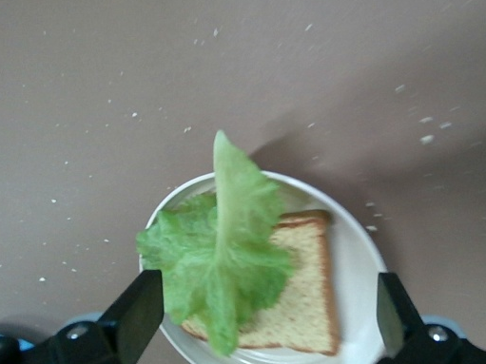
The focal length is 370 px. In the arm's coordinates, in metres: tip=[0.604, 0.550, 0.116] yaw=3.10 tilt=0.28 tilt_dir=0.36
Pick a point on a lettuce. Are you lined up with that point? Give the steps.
Lettuce: at (224, 273)
Spot straight below the gripper: (318, 200)
Offset right in the image ≈ -0.061 m
Offset up in the image ≈ -0.050 m
Image right, in the arm's axes = (cos(yaw), sin(yaw)) = (cos(3.10), sin(3.10)) = (-0.999, 0.042)
Image up, in the arm's axes = (-sin(yaw), cos(yaw)) = (-0.042, -0.999)
Move = offset right × image right + offset up × image up = -0.061 × (-0.999, 0.042) + (-0.050) × (-0.042, -0.999) = (0.063, 0.047) m
Target = tip + move = (0.604, 0.550) + (0.063, 0.047) = (0.667, 0.597) m
Length of the move = √(0.063² + 0.047²) = 0.079 m
Lined up (within 0.02 m)? 0.079 ≥ 0.02, so no
